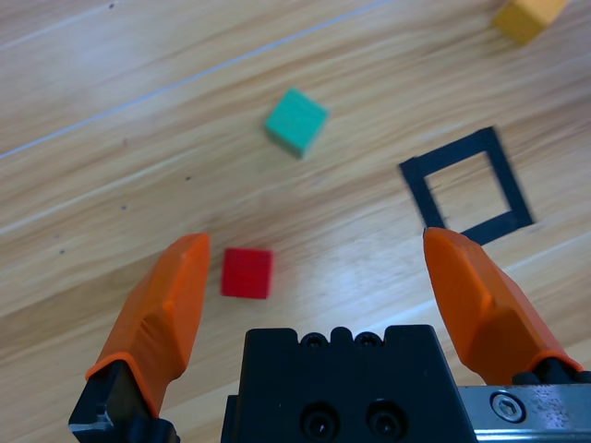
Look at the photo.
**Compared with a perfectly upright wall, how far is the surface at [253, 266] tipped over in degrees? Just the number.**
88

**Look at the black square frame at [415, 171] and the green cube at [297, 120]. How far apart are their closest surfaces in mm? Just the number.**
84

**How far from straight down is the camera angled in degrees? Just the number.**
3

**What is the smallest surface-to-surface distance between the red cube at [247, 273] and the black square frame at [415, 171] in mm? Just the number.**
143

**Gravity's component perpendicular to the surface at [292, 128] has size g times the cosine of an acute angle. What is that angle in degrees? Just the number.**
1

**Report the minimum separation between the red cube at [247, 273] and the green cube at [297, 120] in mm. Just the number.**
85

